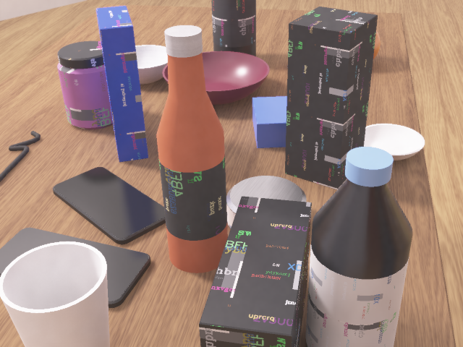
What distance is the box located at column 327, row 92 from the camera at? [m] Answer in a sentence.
The box located at column 327, row 92 has a depth from the camera of 0.629 m.
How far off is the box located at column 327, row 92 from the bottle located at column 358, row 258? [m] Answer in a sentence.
The bottle located at column 358, row 258 and the box located at column 327, row 92 sit about 0.287 m from each other.
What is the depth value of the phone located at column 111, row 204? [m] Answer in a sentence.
The scene depth at the phone located at column 111, row 204 is 0.654 m.
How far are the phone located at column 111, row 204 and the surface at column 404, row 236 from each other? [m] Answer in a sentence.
As the crow flies, the phone located at column 111, row 204 to the surface at column 404, row 236 is 0.364 m.
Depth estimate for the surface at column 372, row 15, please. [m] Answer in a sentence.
The surface at column 372, row 15 is at a depth of 0.630 m.
